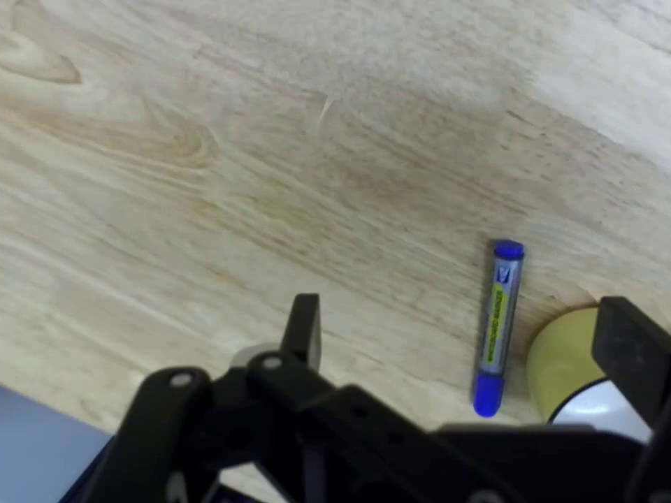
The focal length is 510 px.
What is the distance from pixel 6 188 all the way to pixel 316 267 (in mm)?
221

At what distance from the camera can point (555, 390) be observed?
0.900ft

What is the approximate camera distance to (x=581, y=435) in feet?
0.303

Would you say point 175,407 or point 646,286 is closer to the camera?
point 175,407

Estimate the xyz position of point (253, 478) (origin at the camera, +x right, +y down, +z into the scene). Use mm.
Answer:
(-68, 190, 432)

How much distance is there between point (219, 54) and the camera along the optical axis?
1.027 ft

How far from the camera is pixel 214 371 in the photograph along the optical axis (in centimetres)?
39.6

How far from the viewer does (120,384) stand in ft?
1.365

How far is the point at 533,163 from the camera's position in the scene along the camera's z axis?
0.997 feet

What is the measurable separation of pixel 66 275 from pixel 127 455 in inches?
13.39

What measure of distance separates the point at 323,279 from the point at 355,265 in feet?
0.082

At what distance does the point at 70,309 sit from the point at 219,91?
20.6 cm

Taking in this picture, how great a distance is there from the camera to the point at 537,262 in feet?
1.065

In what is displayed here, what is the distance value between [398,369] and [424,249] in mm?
96

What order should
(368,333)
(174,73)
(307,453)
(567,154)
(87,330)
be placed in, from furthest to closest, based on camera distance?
(87,330) > (368,333) > (174,73) > (567,154) > (307,453)

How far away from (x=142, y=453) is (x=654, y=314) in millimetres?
337

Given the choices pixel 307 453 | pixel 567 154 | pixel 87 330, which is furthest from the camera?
pixel 87 330

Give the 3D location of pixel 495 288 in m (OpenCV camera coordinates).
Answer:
(0.102, 0.024, 0.319)

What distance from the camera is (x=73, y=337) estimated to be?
1.333 feet

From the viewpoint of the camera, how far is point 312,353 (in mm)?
130

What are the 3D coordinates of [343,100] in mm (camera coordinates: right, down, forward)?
(5, -91, 310)

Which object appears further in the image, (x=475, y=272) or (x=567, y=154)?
(x=475, y=272)

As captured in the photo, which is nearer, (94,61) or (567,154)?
(567,154)
